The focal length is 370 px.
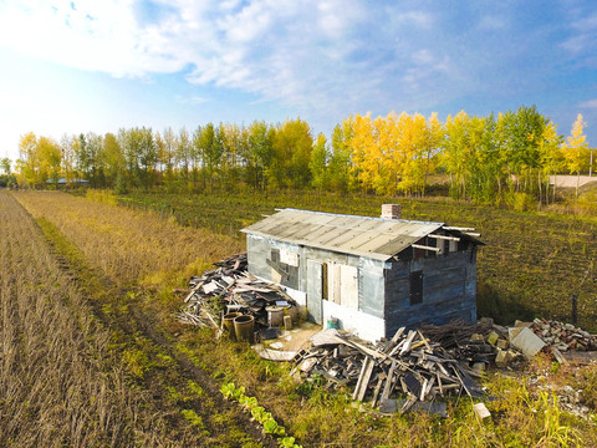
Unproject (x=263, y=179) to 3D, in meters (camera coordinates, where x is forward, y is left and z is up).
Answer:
(61.20, 5.93, 7.31)

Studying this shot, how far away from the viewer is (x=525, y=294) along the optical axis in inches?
519

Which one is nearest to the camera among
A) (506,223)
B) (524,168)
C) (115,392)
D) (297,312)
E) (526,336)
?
(115,392)

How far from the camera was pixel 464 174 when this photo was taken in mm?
43553

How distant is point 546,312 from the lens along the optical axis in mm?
11615

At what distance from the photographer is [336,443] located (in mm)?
6215

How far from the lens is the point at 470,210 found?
115 feet

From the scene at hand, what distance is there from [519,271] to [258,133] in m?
47.8

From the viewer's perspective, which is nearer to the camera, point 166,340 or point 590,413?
point 590,413

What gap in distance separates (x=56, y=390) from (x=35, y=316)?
467cm

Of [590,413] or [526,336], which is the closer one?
[590,413]

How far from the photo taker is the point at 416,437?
19.9 ft

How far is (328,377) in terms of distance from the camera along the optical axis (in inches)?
317

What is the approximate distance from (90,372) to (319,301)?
19.3 feet

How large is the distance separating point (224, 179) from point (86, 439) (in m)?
57.1

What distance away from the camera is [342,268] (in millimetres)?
9896

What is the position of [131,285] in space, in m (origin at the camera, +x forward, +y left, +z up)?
(14.57, 6.68, -2.45)

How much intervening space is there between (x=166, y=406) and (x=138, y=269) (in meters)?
9.86

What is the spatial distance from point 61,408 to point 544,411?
883 cm

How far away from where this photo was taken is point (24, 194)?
6249cm

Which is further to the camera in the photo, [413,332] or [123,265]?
[123,265]

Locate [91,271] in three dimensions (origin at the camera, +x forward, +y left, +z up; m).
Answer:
(16.16, 9.19, -2.12)

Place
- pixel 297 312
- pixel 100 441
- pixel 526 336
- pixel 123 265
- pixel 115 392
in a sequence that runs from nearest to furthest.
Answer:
pixel 100 441
pixel 115 392
pixel 526 336
pixel 297 312
pixel 123 265
